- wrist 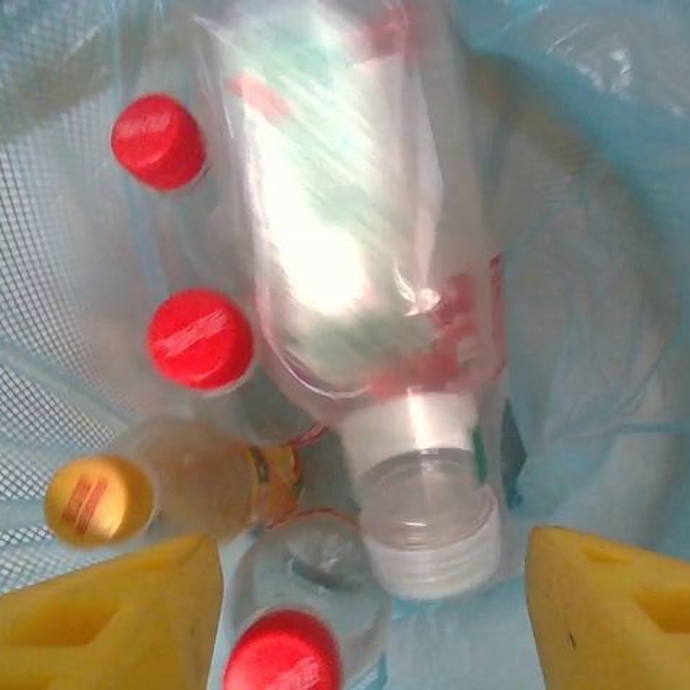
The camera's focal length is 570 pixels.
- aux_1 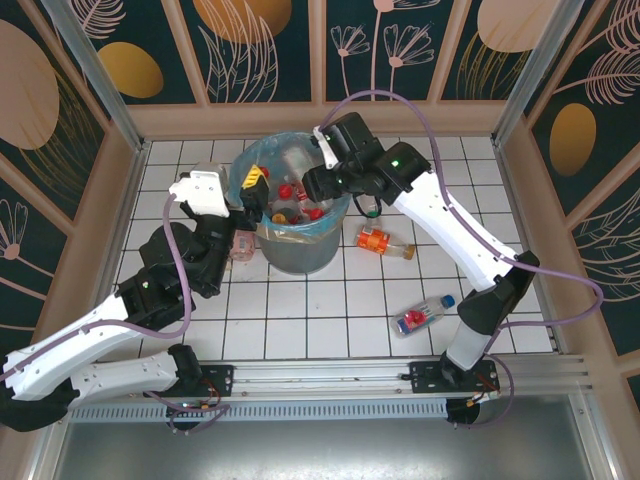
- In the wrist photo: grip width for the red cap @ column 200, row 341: 31 mm
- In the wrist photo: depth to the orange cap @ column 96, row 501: 182 mm
